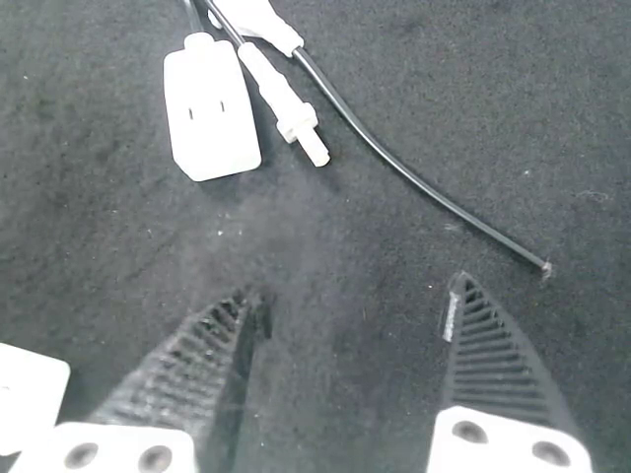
Which is closer to where the photo was taken from, the surface at (335,454) or the surface at (42,69)? Answer in a sentence. -> For the surface at (335,454) versus the surface at (42,69), closer to the camera is the surface at (335,454).
Estimate the camera's range to the loose plug @ (291,117). A rough figure will do. Answer in a sentence. -> In camera coordinates, the loose plug @ (291,117) has a depth of 162mm.
I need the actual distance from the loose plug @ (291,117) to the surface at (385,168), not the on-screen one. A rough figure will do. Answer in a sentence. -> distance from the loose plug @ (291,117) to the surface at (385,168) is roughly 43mm
What's the distance from my viewpoint to the surface at (219,274)? A rough figure will do. Answer in a sentence. -> The surface at (219,274) is at a depth of 175mm.
What's the camera's distance to the surface at (349,96)? A rough figure will do. Answer in a sentence. -> From where the picture was taken, the surface at (349,96) is about 184mm away.
How far away does the surface at (385,168) sit from the point where this was shot? A rough figure will do. Answer in a sentence. -> Measured from the camera, the surface at (385,168) is 176mm away.
